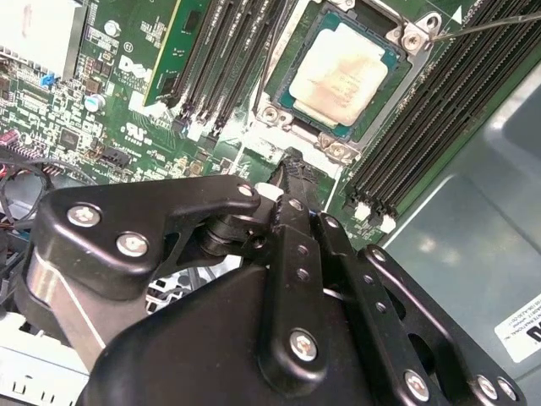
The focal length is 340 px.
Farther one, the point at (121,285) or the point at (277,132)?
the point at (277,132)
Range to the point at (81,133)?
about 214 millimetres
Between the point at (159,318) and the point at (371,239), what's the distance?
about 208 millimetres
i need the depth for the point at (159,318)
about 61 millimetres
Straight-line distance, the point at (81,133) to the point at (501,36)?
about 249 millimetres
Roughly how far is the point at (449,197) from the point at (121,285) in the actual scene?
about 195 millimetres
Looking at this photo, would you say the point at (371,239) is nearer to the camera than the point at (501,36)? True or false?
false
